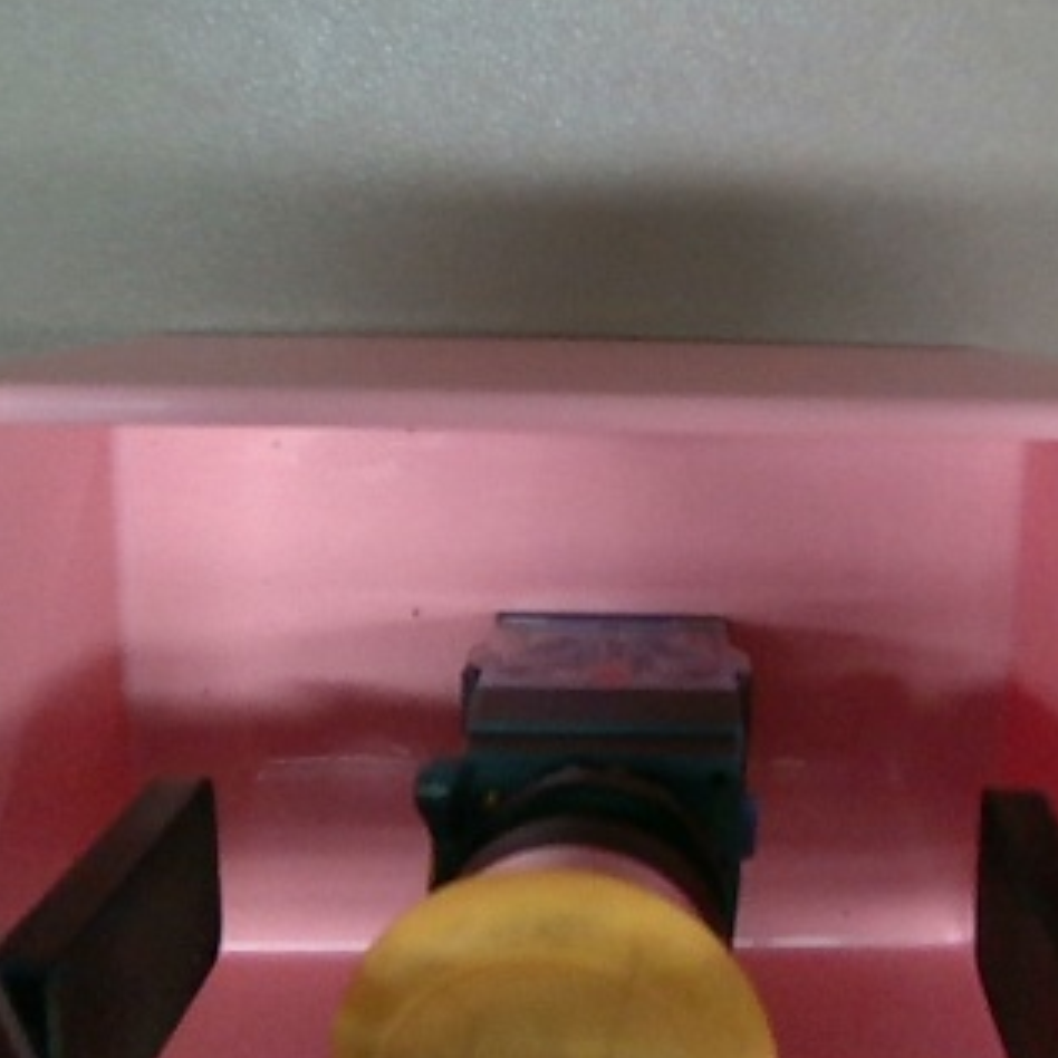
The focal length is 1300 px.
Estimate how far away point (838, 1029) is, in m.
0.182
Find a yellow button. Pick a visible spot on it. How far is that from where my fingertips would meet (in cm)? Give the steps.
Where the fingertips would meet: pixel (609, 821), depth ≈ 16.4 cm
Yellow button: pixel (547, 1006), depth ≈ 10.6 cm
Forward = object depth - fingertip depth = 10.6 - 16.4 = -5.8 cm
Right of the fingertips ≈ -0.1 cm
Down from the fingertips ≈ -0.6 cm
Total distance = √(forward² + right² + down²) = √((-5.8)² + (-0.1)² + (-0.6)²) = 5.8 cm
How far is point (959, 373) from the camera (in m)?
0.148
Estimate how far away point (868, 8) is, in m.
0.173
